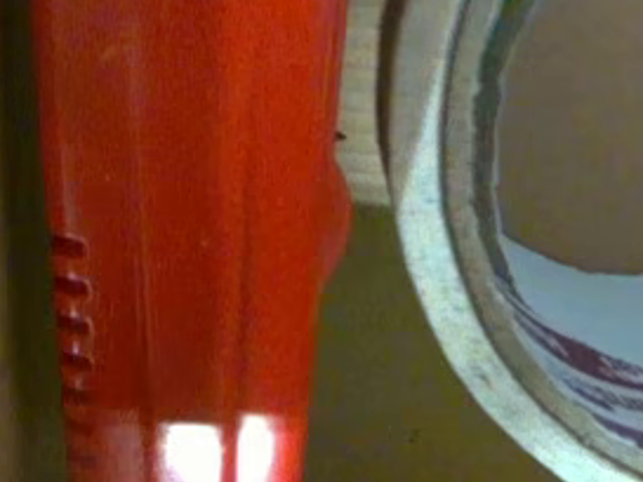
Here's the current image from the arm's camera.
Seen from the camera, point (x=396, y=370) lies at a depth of sixteen centimetres.
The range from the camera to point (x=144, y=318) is seven centimetres.
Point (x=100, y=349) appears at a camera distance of seven centimetres.
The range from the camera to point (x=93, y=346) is seven centimetres.
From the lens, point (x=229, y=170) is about six centimetres away.
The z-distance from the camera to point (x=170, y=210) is six centimetres.
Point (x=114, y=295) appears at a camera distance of seven centimetres.
